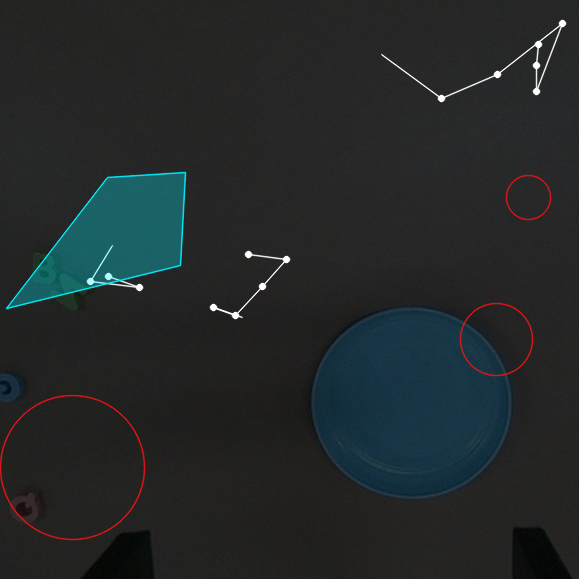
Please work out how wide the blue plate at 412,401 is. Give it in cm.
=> 19.9
